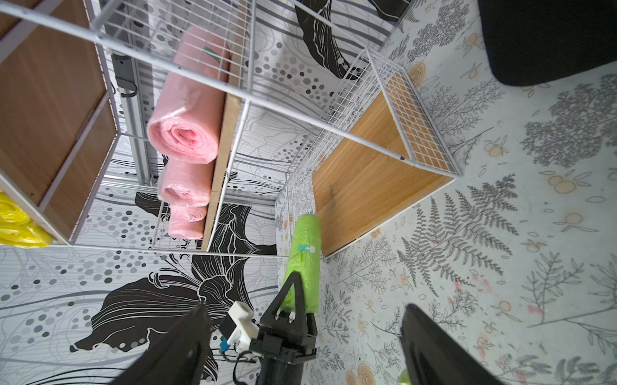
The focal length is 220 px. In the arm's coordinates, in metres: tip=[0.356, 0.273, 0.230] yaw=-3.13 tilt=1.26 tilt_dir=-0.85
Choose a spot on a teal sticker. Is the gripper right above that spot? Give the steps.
Teal sticker: pixel (305, 248)
Where the gripper would land: (536, 299)
Gap right in the image ≈ -0.238 m
Gap up in the image ≈ 0.056 m
Image right, in the arm's axes = (cos(yaw), sin(yaw)) = (cos(-3.13), sin(-3.13)) = (-1.000, -0.012)
Image up, in the arm's axes = (-sin(yaw), cos(yaw)) = (0.012, -1.000)
Move = gap right × image right + gap up × image up = -0.238 × (-1.000, -0.012) + 0.056 × (0.012, -1.000) = (0.239, -0.053) m
New position = tip + move = (0.356, 0.273) + (0.239, -0.053) = (0.595, 0.220) m
Length of the move = √(0.239² + (-0.053)²) = 0.245 m
Lined up (within 0.02 m)? 0.245 ≥ 0.02, so no
